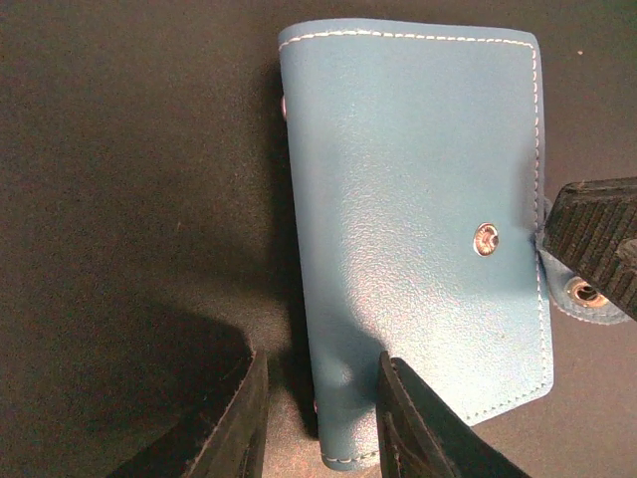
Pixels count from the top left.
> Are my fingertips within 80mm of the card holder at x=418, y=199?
Yes.
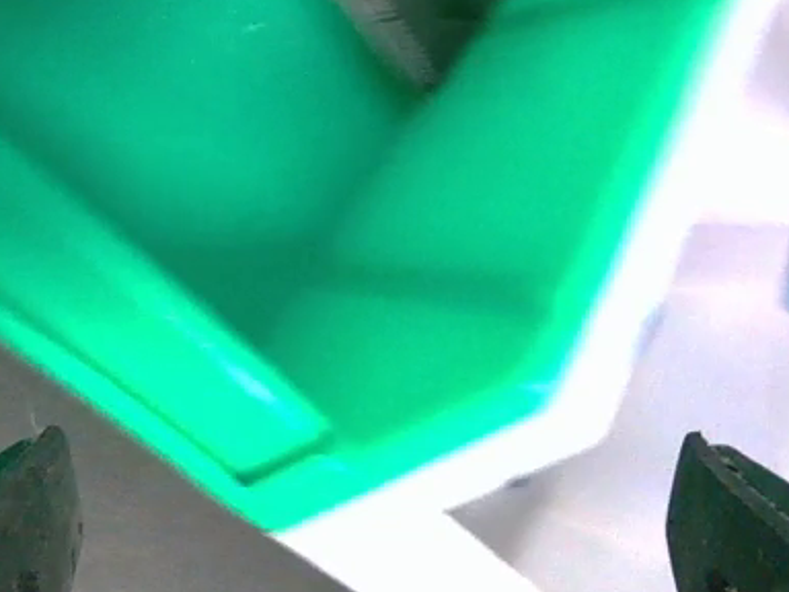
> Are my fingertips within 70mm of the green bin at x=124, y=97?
No.
